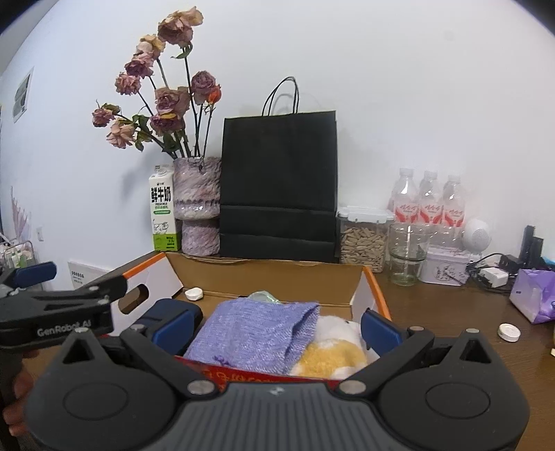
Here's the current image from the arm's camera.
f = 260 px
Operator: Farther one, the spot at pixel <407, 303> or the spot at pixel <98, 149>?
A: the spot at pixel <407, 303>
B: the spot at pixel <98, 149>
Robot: B: the spot at pixel <98, 149>
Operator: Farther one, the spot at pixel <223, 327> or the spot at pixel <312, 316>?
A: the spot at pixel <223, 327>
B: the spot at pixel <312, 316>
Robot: A: the spot at pixel <223, 327>
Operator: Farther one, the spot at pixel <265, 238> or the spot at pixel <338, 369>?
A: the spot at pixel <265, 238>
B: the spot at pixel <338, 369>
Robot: A: the spot at pixel <265, 238>
